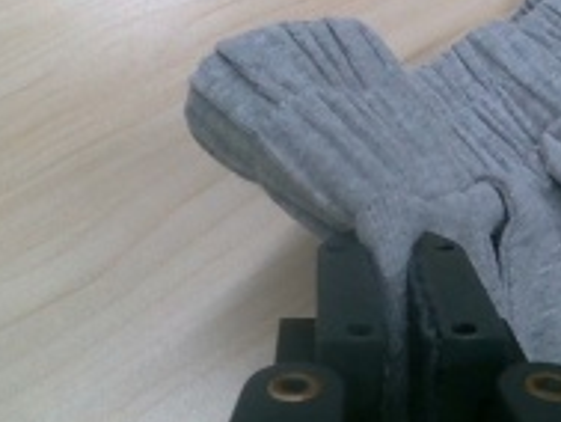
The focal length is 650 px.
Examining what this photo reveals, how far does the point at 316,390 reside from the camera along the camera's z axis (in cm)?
7.2

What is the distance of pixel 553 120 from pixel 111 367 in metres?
0.149

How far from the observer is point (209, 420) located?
0.539 ft

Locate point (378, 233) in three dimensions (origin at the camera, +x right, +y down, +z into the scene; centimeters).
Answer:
(1.9, 0.4, 12.0)

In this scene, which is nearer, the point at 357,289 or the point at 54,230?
the point at 357,289

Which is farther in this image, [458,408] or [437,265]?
[437,265]

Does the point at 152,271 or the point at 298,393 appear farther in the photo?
the point at 152,271

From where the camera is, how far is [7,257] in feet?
0.601

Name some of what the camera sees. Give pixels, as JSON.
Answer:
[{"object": "elastic", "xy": [372, 129]}]

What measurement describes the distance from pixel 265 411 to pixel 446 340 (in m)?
0.025

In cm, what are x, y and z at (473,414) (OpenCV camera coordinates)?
(2.4, 2.5, 7.7)

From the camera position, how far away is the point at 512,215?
0.179 meters

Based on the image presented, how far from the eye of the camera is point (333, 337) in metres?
0.080

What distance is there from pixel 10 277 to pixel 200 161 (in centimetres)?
6.3

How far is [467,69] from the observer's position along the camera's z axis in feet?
0.677

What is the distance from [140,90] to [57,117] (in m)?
0.027

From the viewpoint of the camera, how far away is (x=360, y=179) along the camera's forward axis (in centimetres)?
13.3

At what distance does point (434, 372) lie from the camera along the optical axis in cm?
7.8
